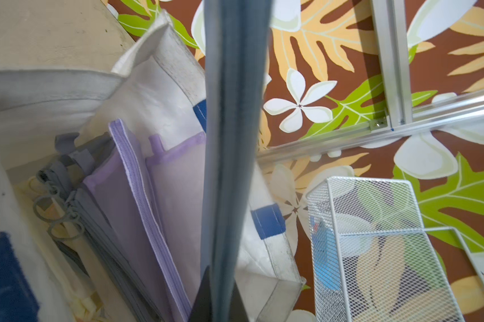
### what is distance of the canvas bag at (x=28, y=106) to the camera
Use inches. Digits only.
3.8

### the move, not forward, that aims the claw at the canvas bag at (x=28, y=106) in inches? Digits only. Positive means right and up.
(-3.8, 2.8)

